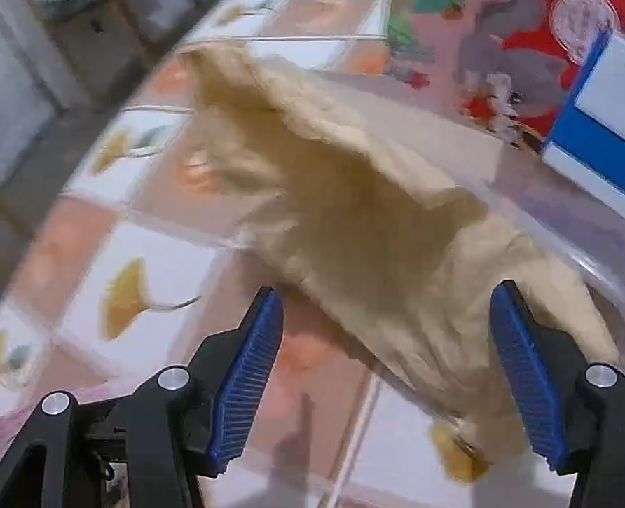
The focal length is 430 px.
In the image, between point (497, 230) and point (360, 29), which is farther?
point (360, 29)

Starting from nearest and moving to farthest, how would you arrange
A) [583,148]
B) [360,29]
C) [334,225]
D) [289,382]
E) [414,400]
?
[583,148] < [334,225] < [414,400] < [289,382] < [360,29]

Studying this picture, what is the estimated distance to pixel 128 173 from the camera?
306mm

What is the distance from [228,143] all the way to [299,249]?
0.147ft

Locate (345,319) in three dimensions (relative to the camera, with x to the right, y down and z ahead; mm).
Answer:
(12, 25, 164)

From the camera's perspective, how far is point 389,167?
113 mm

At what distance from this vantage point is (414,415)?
167 millimetres

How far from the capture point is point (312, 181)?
13.6 centimetres

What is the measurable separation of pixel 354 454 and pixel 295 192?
10.9cm

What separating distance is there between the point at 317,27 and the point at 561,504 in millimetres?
377

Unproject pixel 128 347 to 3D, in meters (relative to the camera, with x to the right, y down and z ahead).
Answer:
(-0.106, 0.056, 0.228)

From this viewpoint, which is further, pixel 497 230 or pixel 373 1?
pixel 373 1

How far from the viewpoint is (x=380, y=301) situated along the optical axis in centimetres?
15.0

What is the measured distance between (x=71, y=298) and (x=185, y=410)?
0.748 ft

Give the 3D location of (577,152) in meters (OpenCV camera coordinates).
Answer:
(0.076, -0.028, 0.106)

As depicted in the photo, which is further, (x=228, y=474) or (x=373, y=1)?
(x=373, y=1)

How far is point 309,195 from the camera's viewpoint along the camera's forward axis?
14.0cm

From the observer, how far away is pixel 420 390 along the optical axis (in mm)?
161

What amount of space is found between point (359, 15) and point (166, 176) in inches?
8.36

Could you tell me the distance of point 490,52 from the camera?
0.143 meters

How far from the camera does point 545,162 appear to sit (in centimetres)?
12.2

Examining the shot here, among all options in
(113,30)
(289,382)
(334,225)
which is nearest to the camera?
(334,225)

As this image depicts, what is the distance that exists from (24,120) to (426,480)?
6.188ft
